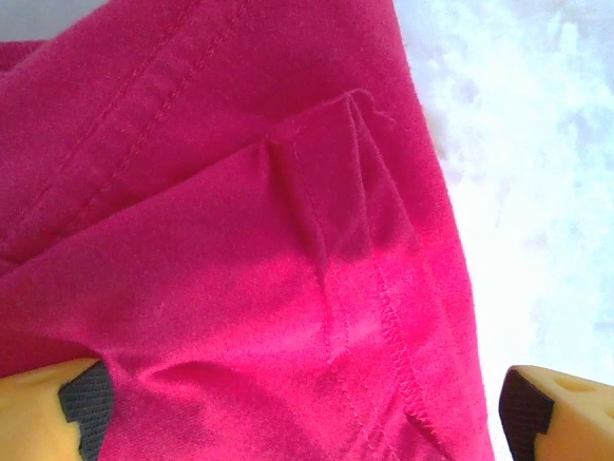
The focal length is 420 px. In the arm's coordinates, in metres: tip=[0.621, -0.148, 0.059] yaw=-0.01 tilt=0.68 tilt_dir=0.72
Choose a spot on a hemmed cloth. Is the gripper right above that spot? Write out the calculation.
Hemmed cloth: at (235, 238)
Spot straight below the gripper: (264, 355)
Gap right in the picture ≈ -0.007 m
Gap up in the picture ≈ 0.032 m
Picture right, in the arm's axes = (cos(yaw), sin(yaw)) = (cos(-0.01), sin(-0.01)) = (1.000, -0.010)
Picture up, in the arm's axes = (-sin(yaw), cos(yaw)) = (0.010, 1.000)
Move = gap right * picture right + gap up * picture up = -0.007 * (1.000, -0.010) + 0.032 * (0.010, 1.000) = (-0.007, 0.032) m
New position = tip + move = (0.621, -0.148) + (-0.007, 0.032) = (0.614, -0.116) m
Distance to move = sqrt((-0.007)^2 + 0.032^2) = 0.033 m
Lined up (within 0.02 m)? 0.033 >= 0.02, so no
